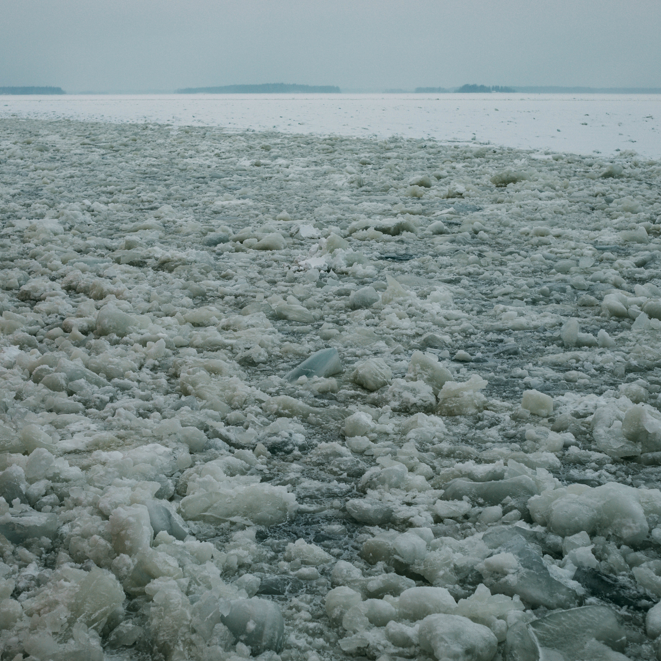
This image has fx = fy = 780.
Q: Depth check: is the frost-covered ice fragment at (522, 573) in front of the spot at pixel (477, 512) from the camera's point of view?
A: yep
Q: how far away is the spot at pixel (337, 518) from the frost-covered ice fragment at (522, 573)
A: about 4.3 feet
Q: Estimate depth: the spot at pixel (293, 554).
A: about 16.1 feet
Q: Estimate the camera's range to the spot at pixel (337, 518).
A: about 17.5 feet
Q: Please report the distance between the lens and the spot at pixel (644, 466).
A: about 18.9 feet
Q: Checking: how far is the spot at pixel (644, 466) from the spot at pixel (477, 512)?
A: about 4.8 feet
